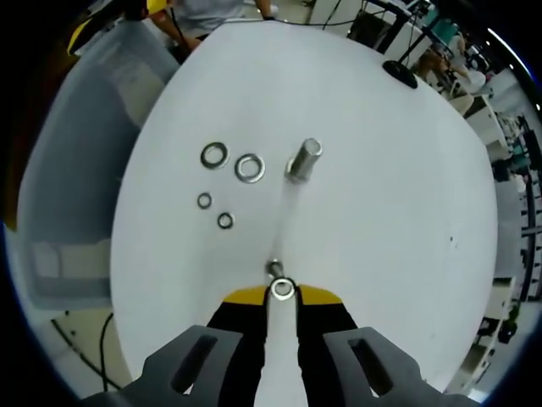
* **the small washer near 243,177 depth estimate:** 0.200 metres.
* **the small washer near 243,177 grasp width:** 0.035 metres.
